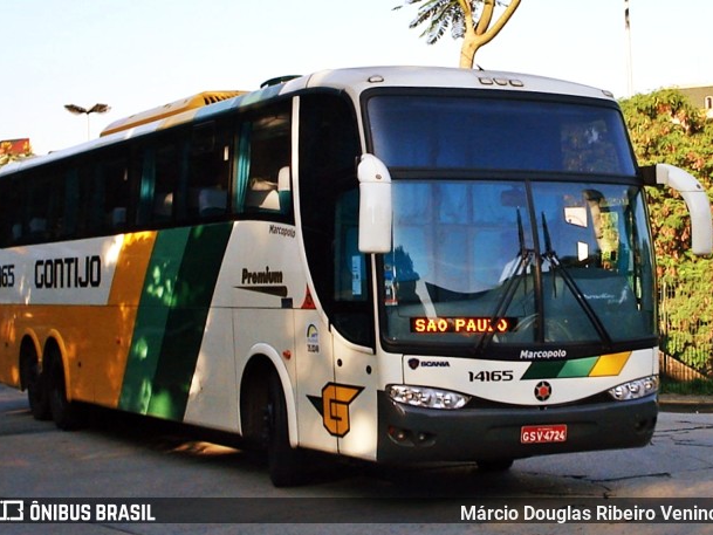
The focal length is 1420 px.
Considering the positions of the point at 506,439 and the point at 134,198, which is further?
the point at 134,198

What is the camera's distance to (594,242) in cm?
1084

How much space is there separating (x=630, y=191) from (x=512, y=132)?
1.10m

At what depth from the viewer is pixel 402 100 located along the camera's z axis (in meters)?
10.8

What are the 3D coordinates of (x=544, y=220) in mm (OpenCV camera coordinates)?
(1417, -352, 10676)

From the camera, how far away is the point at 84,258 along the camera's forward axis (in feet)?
55.2

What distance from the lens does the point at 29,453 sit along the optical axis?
1512 centimetres

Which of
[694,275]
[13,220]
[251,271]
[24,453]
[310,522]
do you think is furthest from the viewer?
[694,275]

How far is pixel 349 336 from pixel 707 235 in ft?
9.38

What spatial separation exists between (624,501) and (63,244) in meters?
9.03

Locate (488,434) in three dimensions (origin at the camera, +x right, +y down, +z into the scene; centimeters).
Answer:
(95, 120, 1019)

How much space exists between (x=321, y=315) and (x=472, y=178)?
1.67 metres

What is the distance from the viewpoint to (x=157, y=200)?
14.9m

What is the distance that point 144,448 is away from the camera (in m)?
15.6

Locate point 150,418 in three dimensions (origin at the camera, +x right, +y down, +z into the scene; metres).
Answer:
(-2.78, 2.04, 19.16)

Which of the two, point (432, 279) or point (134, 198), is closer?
point (432, 279)

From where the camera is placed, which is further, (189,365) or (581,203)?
(189,365)

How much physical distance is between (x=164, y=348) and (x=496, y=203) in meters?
5.14

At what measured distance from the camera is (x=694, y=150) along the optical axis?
88.1ft

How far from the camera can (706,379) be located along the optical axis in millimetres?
24392

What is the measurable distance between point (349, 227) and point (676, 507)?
127 inches

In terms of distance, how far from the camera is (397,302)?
1029 centimetres

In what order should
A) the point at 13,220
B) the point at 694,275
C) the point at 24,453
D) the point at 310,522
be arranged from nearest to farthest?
1. the point at 310,522
2. the point at 24,453
3. the point at 13,220
4. the point at 694,275
